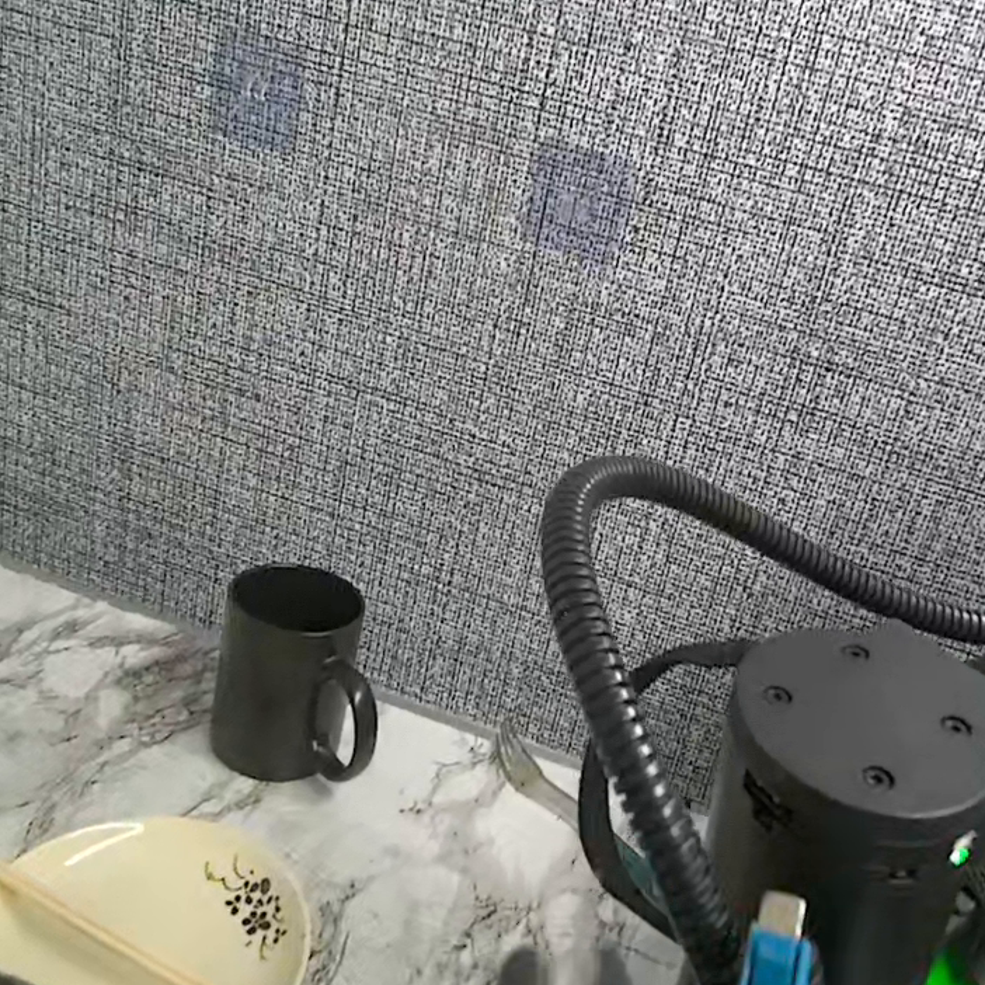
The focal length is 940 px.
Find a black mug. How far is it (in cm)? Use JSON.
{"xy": [291, 675], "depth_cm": 53.0}
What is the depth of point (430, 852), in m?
0.53
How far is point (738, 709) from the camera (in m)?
0.20
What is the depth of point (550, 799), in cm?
58.8
